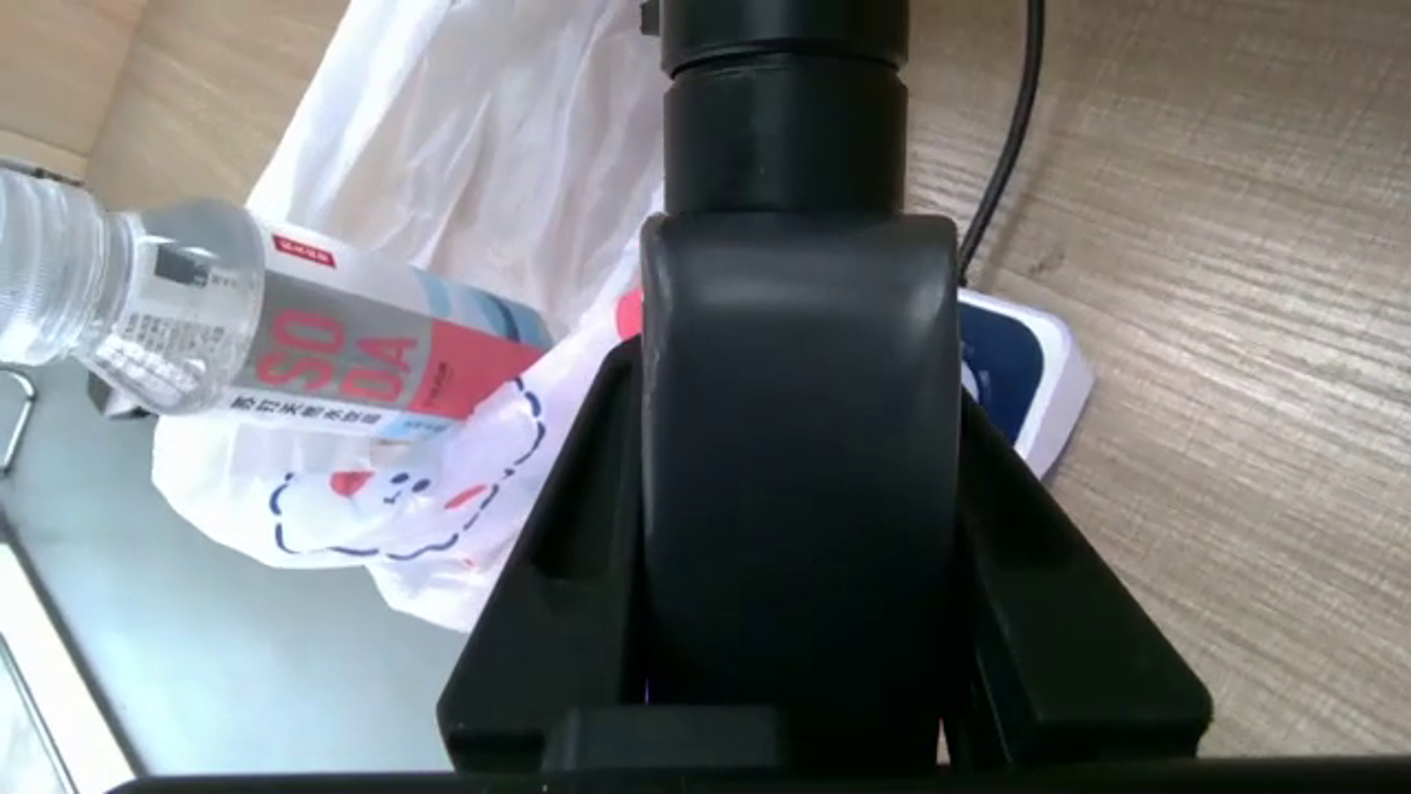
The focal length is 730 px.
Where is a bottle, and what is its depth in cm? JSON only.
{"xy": [217, 309], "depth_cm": 17.1}
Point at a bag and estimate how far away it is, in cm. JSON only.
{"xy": [468, 157], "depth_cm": 34.8}
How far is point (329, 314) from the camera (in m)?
0.189
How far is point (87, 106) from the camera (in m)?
0.601
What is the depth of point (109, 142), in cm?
60.0
